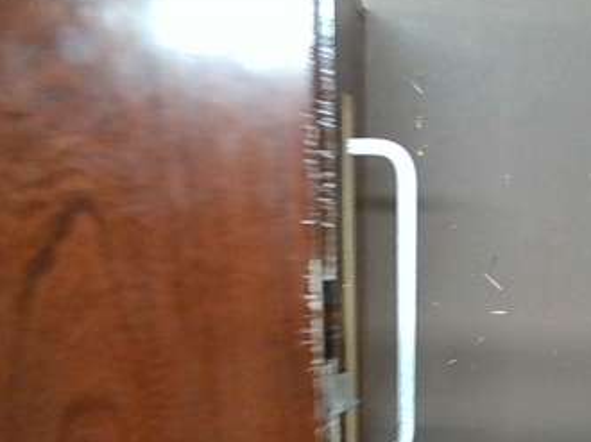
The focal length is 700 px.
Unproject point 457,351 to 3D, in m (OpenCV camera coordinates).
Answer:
(0.116, 0.094, 0.485)

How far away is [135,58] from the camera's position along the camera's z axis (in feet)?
0.959

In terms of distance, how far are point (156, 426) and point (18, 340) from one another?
2.84 inches

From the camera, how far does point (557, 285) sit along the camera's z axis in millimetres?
469

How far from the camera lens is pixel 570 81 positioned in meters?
0.457

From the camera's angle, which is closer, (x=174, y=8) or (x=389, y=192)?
(x=174, y=8)

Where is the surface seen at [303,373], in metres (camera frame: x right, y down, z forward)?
(0.004, 0.065, 0.290)

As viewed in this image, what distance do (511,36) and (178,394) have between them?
31.8 cm

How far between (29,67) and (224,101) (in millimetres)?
83

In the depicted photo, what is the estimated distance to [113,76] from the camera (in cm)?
29.4

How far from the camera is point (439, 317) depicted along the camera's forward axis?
485 millimetres

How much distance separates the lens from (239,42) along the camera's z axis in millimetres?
284

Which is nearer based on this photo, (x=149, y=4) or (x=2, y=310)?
(x=149, y=4)

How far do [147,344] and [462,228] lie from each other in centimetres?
25.6

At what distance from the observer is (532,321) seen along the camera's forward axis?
47.3 centimetres

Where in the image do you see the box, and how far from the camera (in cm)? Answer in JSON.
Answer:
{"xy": [56, 285], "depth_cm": 30.7}

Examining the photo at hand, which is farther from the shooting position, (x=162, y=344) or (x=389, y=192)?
(x=389, y=192)

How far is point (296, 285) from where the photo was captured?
11.32 inches
